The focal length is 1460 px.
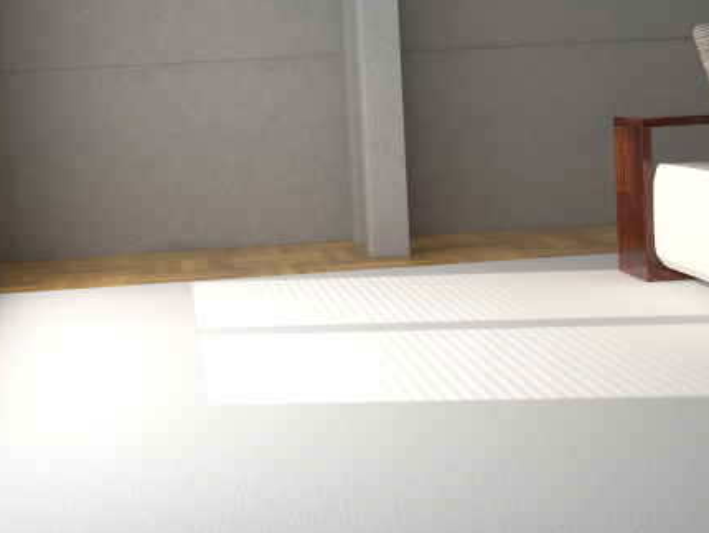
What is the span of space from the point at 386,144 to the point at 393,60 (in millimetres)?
443

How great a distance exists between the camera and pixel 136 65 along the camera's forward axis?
836 cm

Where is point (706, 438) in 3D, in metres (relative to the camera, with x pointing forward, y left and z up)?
(3.77, -0.90, -0.43)

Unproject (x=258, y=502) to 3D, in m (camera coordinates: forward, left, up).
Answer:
(3.39, 0.22, -0.54)

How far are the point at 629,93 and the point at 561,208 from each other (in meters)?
0.81

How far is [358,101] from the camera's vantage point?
26.9 feet

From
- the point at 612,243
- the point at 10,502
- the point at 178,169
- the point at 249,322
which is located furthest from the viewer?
the point at 178,169

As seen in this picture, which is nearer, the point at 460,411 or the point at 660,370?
the point at 460,411

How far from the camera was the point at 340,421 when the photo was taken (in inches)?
163

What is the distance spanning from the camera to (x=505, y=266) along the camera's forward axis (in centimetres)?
715

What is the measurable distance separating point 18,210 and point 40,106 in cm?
61

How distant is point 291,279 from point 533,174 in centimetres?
228

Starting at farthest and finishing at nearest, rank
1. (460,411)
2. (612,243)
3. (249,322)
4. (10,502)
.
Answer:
(612,243)
(249,322)
(460,411)
(10,502)

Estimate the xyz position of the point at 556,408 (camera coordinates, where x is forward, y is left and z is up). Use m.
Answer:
(4.17, -0.57, -0.40)

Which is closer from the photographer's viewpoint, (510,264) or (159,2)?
(510,264)

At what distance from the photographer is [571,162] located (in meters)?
8.77

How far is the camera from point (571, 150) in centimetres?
876

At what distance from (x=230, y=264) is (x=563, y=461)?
4311 mm

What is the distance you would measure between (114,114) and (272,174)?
98cm

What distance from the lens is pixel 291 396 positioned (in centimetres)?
448

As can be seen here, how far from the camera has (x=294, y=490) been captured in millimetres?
3472

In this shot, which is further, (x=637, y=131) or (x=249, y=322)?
(x=637, y=131)

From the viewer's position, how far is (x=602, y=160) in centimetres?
880
